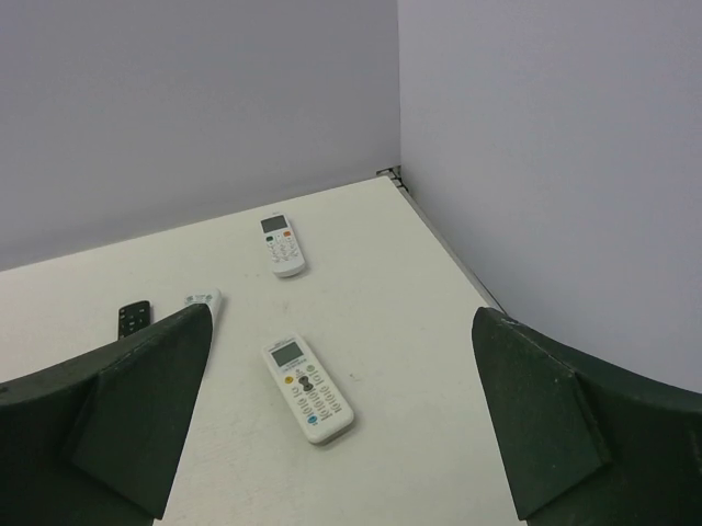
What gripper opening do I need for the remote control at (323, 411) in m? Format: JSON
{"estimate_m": 0.049}
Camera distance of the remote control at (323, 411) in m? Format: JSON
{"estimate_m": 0.419}
